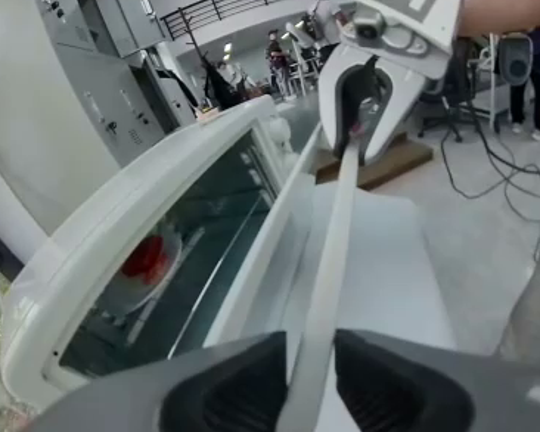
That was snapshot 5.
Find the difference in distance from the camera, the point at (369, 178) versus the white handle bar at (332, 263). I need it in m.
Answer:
1.415 m.
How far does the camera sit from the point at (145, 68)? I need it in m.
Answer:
0.967 m.
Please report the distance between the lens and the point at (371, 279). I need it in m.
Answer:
0.313 m.
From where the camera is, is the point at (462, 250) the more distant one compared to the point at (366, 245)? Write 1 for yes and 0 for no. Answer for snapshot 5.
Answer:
1
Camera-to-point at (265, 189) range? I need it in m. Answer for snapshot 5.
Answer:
0.356 m.
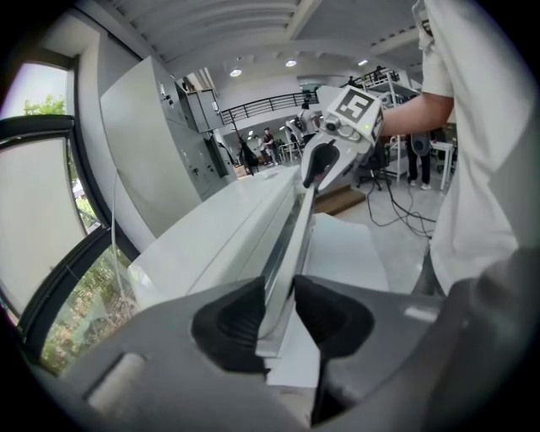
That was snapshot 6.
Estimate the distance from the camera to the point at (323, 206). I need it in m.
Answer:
1.721 m.
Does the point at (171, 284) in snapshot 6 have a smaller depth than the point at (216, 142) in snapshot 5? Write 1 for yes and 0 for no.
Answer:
1
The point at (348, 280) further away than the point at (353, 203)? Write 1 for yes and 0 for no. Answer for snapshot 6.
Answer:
0
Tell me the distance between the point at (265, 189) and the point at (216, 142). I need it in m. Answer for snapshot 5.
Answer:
0.148 m.
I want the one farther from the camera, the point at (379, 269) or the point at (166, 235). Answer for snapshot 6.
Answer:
The point at (379, 269).
